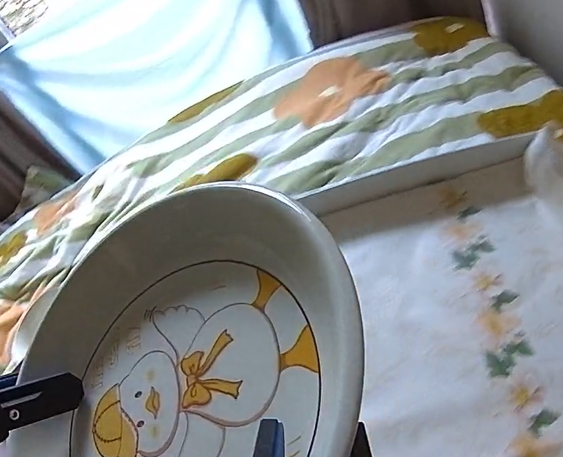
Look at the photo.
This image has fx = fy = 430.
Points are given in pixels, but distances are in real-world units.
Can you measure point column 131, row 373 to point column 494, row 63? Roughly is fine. ~89cm
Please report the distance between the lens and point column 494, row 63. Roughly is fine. ~77cm
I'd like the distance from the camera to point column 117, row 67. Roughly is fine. ~136cm
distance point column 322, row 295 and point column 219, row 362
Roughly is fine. ~5cm
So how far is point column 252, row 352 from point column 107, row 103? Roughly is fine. ~154cm
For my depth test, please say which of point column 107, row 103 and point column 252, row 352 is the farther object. Point column 107, row 103
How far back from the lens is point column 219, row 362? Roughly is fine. ~15cm
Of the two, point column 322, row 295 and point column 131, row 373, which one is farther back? Point column 131, row 373
